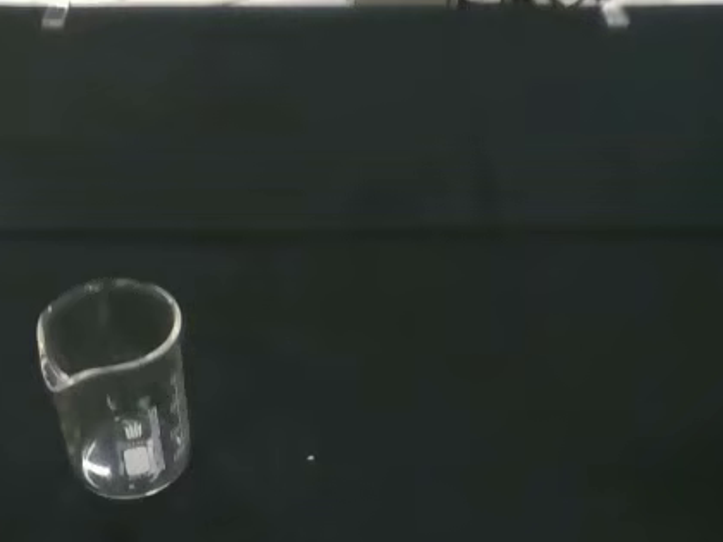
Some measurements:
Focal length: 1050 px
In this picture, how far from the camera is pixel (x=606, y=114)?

32.6 inches from the camera.

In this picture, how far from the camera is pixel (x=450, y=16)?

37.0 inches from the camera.

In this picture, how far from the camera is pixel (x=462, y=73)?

34.2 inches from the camera.

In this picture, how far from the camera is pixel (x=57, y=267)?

25.9 inches from the camera.

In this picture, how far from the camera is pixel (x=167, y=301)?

19.8 inches from the camera.

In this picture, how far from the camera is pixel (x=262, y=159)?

29.9 inches from the camera.

